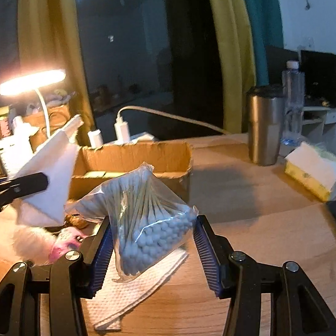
(1) Estimate the real-world distance between the white sheet at pixel x=52, y=180 and the steel tumbler at pixel x=263, y=128. No need to be exact.
Solution: approx. 37 centimetres
(2) What's the camera depth reading for the spot at pixel x=116, y=43? No need to be exact.
Solution: approx. 76 centimetres
(3) Determine whether the white paper towel at pixel x=133, y=291 or the steel tumbler at pixel x=263, y=128 is closer to the camera.
Solution: the white paper towel
(4) Between the white sheet at pixel x=52, y=180 and the spot at pixel x=158, y=185, which is at greater depth?
Solution: the white sheet at pixel x=52, y=180
(5) As seen in the photo, which lies farther from the camera: the spot at pixel x=308, y=134 or the spot at pixel x=163, y=225?
Solution: the spot at pixel x=308, y=134
